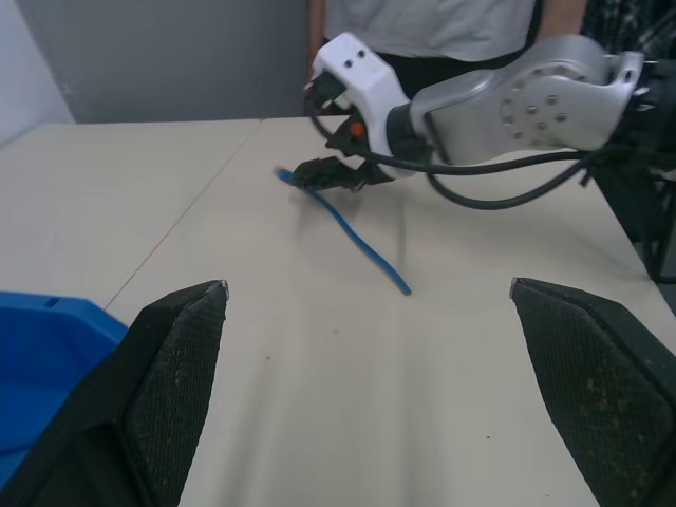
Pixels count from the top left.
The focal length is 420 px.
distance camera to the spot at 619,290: 32 cm
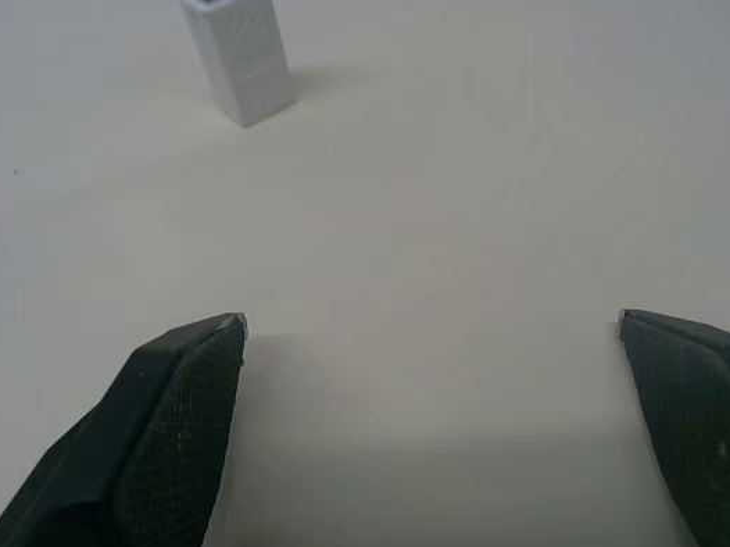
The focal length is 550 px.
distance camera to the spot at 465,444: 9 cm
